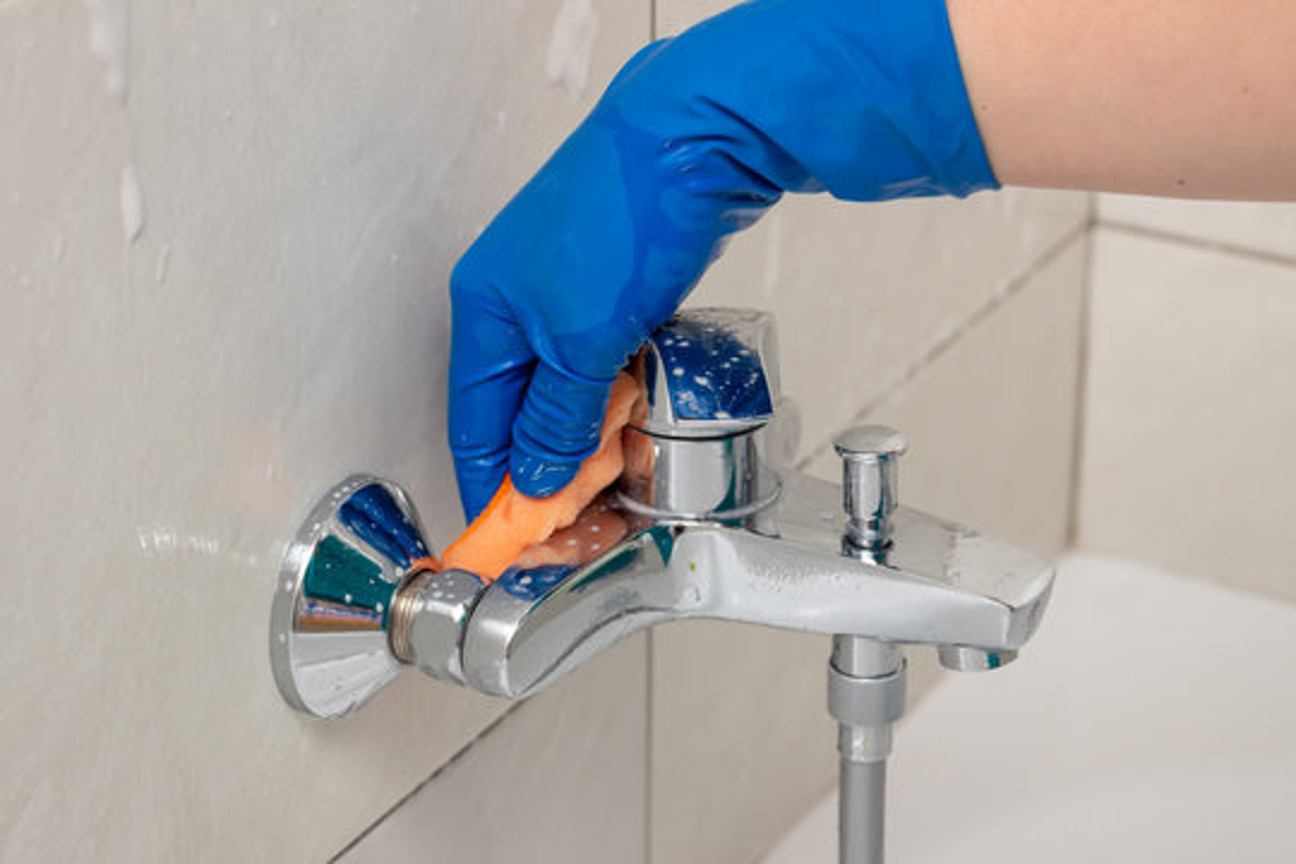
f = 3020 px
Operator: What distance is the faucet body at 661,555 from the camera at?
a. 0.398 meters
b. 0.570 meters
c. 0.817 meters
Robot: c.
